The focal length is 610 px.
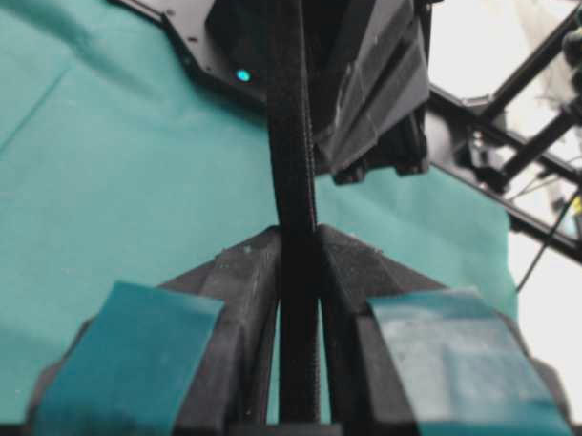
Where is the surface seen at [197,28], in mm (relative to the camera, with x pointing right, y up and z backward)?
(-95, 191, -610)

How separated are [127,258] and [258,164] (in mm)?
176

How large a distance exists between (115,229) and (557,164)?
0.673m

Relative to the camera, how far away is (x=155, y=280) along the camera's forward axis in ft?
1.358

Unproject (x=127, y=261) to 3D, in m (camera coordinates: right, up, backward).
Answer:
(-0.111, -0.030, -0.412)

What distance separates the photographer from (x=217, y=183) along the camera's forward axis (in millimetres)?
507

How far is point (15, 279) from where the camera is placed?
0.363m

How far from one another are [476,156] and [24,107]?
0.547 metres

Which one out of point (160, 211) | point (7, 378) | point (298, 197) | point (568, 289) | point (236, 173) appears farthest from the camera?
point (568, 289)

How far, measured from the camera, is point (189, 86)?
1.873 feet

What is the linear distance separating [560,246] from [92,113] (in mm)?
550

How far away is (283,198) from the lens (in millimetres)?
150

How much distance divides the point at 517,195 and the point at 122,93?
0.502m

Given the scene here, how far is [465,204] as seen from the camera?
68.3 centimetres

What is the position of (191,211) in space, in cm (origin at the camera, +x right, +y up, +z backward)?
(-7.8, 0.5, -47.2)

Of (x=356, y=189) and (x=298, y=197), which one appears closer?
(x=298, y=197)

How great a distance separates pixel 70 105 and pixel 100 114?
0.024m

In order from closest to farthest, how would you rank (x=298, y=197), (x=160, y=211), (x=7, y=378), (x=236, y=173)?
(x=298, y=197)
(x=7, y=378)
(x=160, y=211)
(x=236, y=173)

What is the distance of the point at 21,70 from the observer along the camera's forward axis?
0.476 meters

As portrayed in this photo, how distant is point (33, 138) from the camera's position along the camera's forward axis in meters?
0.439

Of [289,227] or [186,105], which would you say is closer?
[289,227]

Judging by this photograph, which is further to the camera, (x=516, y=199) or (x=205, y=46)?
(x=516, y=199)

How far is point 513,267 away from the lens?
65.7 centimetres
